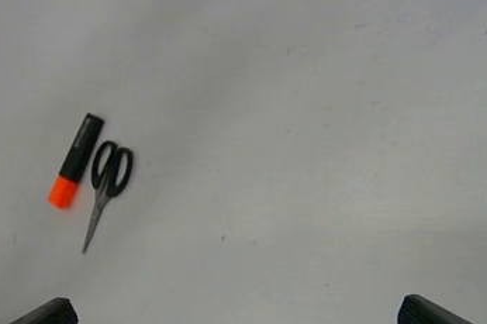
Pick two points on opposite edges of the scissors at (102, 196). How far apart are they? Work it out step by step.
Actual span ≈ 11.2 cm
Opposite edges: (84, 251), (119, 146)
Span in the image = √((119 − 84)² + (251 − 146)²) = 111 px
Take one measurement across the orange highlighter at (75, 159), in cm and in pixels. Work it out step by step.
Actual span ≈ 10.4 cm
Opposite edges: (57, 207), (93, 115)
Span in the image = √((93 − 57)² + (207 − 115)²) = 99 px
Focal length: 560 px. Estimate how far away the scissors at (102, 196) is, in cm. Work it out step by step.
Distance from the camera = focal length × actual span ÷ span in the image = 560 × 11.2 ÷ 111 = 56.5 cm
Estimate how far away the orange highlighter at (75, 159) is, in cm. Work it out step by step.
Distance from the camera = focal length × actual span ÷ span in the image = 560 × 10.4 ÷ 99 = 58.8 cm
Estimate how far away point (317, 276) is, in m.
0.40
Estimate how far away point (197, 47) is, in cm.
51.2
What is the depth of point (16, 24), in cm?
73.5
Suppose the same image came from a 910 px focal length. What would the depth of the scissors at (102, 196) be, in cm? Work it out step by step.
Distance from the camera = focal length × actual span ÷ span in the image = 910 × 11.2 ÷ 111 = 91.8 cm
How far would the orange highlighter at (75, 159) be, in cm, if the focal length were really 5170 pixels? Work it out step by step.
Distance from the camera = focal length × actual span ÷ span in the image = 5170 × 10.4 ÷ 99 = 543.1 cm
